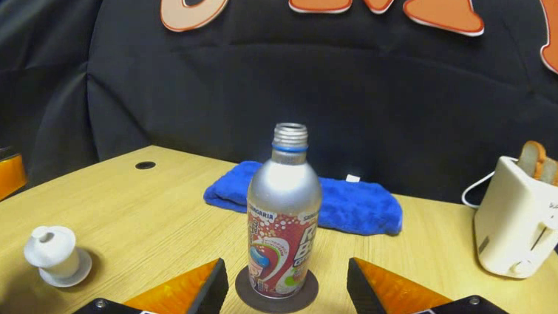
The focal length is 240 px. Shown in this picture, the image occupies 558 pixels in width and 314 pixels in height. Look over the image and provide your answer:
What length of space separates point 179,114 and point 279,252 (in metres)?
0.524

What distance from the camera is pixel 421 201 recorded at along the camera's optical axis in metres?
0.420

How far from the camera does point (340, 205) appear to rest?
36.1cm

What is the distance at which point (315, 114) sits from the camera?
0.436 m

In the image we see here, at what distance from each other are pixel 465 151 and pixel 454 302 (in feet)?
1.345

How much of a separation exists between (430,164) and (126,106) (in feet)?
2.868

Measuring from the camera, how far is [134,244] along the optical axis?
0.880 ft

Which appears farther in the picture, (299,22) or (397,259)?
(299,22)

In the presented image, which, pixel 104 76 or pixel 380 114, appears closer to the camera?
pixel 380 114

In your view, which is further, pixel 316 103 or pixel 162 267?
pixel 316 103

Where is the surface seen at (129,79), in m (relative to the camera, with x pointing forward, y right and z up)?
(0.603, -0.470, 0.279)

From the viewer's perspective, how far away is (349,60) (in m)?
0.366

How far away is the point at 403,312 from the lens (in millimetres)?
72

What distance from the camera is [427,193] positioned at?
41.9 centimetres

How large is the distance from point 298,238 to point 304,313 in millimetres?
121

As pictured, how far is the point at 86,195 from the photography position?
378 mm

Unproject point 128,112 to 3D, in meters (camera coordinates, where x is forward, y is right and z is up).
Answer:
(0.669, -0.505, 0.172)
